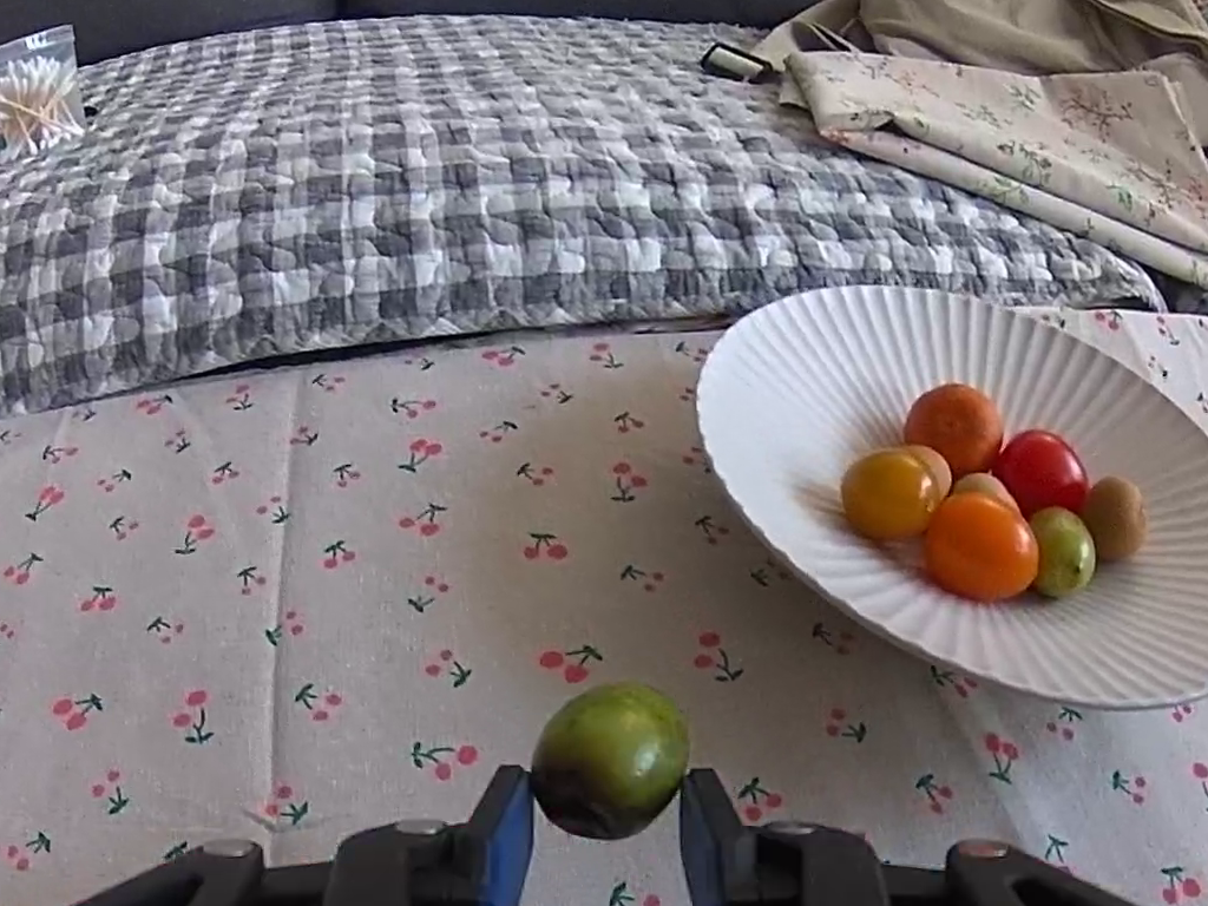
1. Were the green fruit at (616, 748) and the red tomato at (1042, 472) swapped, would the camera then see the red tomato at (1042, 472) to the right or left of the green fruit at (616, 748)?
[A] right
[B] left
B
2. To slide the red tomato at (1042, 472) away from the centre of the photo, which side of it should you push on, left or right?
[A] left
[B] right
A
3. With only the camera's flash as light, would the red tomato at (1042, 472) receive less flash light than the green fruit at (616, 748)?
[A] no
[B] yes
B
